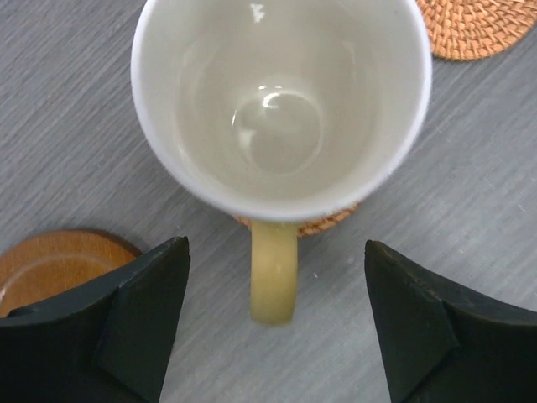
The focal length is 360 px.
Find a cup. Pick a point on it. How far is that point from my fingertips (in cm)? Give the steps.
Where the fingertips would meet: at (275, 247), depth ≈ 14.9 cm
Cup: at (256, 117), depth ≈ 19.2 cm
Forward = object depth - fingertip depth = 19.2 - 14.9 = 4.3 cm
Right of the fingertips ≈ -1.1 cm
Down from the fingertips ≈ -6.4 cm
Total distance = sqrt(forward^2 + right^2 + down^2) = sqrt(4.3^2 + (-1.1)^2 + (-6.4)^2) = 7.8 cm
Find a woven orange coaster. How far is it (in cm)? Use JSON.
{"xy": [476, 27], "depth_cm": 20.0}
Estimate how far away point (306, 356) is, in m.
0.210
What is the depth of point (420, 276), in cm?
10.1
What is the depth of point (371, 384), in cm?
21.1
